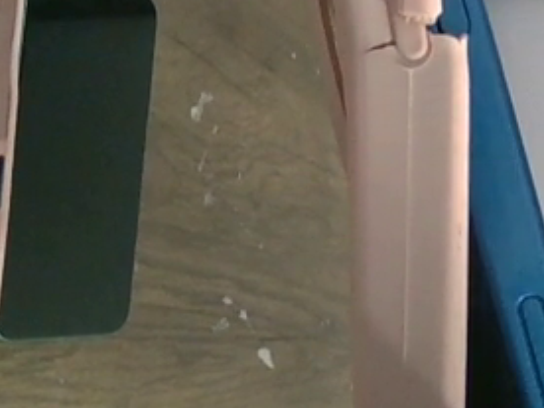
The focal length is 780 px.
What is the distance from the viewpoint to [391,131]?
7.4cm

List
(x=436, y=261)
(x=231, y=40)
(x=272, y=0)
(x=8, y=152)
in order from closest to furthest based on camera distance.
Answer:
(x=436, y=261)
(x=8, y=152)
(x=231, y=40)
(x=272, y=0)

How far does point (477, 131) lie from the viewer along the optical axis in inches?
3.21

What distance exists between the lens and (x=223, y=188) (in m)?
0.416

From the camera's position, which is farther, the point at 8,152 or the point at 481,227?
the point at 8,152

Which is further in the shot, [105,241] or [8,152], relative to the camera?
[105,241]

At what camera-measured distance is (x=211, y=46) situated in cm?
40.7

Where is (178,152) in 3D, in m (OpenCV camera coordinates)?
(-0.043, -0.025, 0.382)

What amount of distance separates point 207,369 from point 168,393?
0.032m

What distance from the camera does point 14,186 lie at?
0.952 ft

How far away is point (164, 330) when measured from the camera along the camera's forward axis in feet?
1.226

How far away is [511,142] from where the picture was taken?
81 millimetres

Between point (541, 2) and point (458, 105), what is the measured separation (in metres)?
0.888

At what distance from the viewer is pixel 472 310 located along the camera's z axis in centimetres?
8.4

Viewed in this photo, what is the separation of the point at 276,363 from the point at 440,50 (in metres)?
0.406

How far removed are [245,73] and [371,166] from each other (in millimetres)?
366

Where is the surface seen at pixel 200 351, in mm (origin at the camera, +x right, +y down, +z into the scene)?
(-35, 74, 399)

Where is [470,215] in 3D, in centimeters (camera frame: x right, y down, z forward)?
(2.1, 0.1, 8.1)

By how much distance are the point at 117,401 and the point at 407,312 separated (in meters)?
0.293

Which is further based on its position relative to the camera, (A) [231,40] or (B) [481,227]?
(A) [231,40]

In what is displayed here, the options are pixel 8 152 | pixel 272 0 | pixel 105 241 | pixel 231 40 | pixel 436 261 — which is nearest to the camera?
pixel 436 261

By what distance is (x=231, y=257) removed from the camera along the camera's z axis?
0.421m

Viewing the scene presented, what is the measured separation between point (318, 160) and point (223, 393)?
0.551ft
